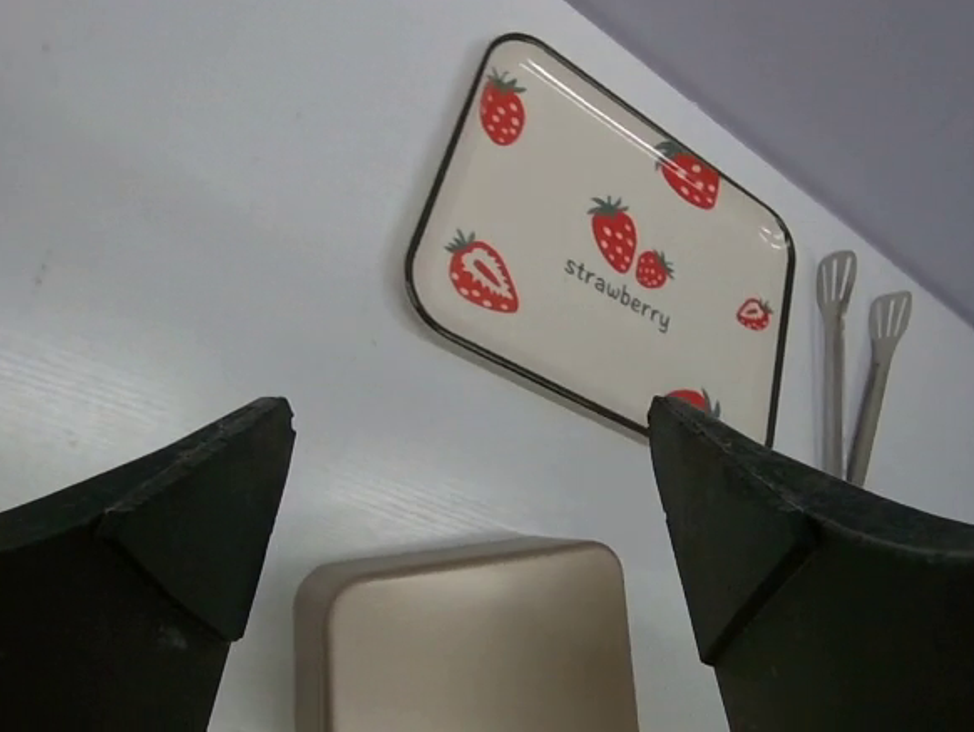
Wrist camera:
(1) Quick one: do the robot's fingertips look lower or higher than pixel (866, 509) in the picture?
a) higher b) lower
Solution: a) higher
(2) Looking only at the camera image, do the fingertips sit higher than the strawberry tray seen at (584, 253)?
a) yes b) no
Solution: b) no
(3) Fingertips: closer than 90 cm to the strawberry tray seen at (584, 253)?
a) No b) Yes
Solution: b) Yes
